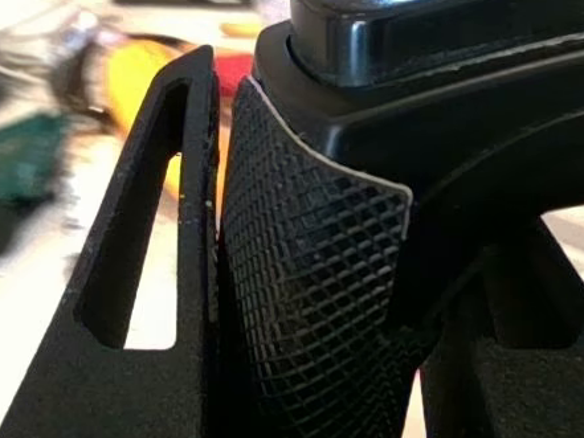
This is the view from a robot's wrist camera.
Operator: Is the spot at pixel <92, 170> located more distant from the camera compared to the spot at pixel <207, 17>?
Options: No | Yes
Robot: No
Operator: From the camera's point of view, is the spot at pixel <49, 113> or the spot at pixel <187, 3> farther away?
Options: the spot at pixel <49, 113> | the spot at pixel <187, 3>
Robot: the spot at pixel <187, 3>
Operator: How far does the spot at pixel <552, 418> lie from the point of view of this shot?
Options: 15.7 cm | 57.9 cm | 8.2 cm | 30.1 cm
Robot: 8.2 cm
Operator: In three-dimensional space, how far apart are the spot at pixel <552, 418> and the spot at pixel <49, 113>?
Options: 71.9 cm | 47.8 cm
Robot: 47.8 cm
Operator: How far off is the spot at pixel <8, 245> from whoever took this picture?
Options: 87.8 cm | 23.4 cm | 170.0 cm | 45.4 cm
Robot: 45.4 cm
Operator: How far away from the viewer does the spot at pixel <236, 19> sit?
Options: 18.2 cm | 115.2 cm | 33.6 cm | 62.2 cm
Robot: 62.2 cm
